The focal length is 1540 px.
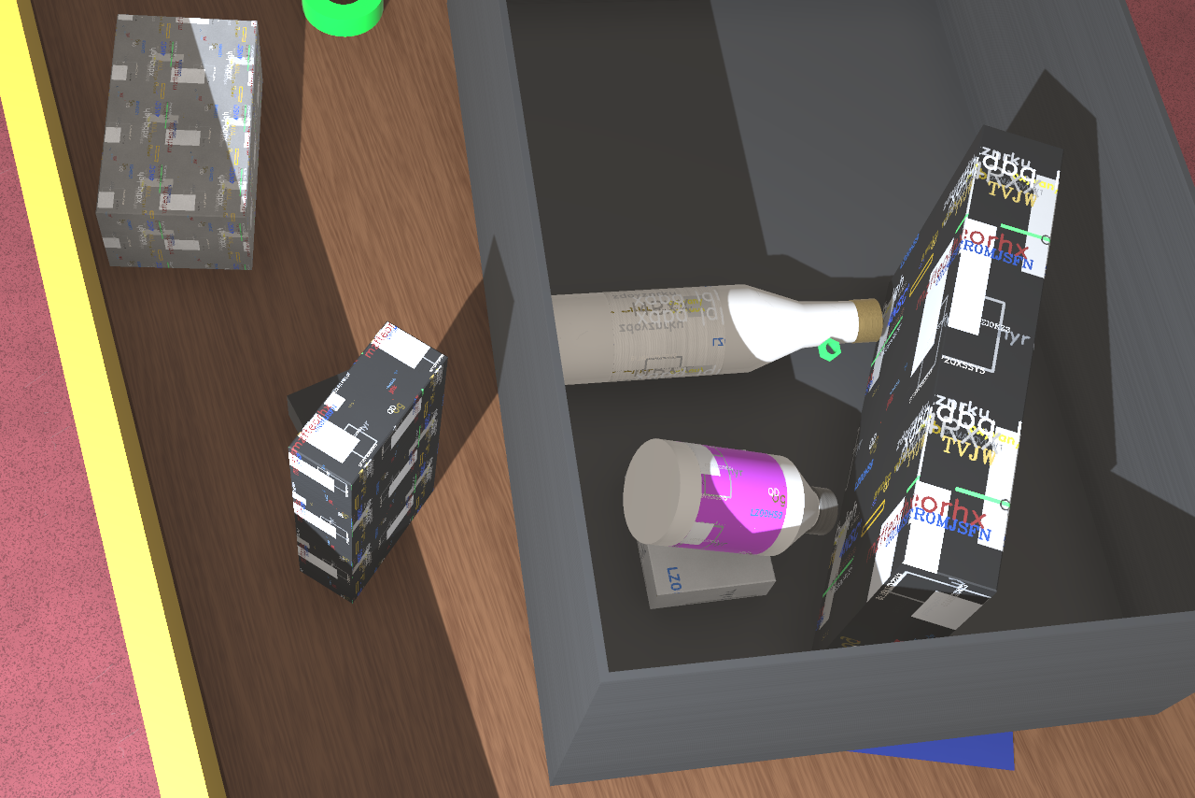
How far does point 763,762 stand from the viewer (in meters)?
0.952

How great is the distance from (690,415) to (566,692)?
0.269 meters

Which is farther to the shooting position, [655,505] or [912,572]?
[655,505]

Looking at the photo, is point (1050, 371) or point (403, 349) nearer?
point (403, 349)

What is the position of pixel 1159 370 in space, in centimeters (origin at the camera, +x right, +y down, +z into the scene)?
(35.1, -1.8, 96.2)

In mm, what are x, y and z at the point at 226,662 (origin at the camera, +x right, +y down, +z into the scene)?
(-225, 160, 933)

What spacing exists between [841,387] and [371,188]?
362 millimetres

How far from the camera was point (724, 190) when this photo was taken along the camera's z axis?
113.7cm

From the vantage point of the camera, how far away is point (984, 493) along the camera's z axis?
0.832m

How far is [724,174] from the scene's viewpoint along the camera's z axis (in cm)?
114.3

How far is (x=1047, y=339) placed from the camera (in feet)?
3.620

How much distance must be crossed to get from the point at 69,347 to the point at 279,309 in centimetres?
26.3

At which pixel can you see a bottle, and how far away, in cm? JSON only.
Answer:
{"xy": [722, 499], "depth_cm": 90.6}

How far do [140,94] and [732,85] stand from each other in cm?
43.8

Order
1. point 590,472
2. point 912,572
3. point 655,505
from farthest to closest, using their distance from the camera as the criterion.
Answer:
point 590,472, point 655,505, point 912,572

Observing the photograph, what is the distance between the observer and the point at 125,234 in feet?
3.307

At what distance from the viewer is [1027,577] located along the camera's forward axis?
1029 mm

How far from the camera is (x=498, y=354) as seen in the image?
102.6 cm
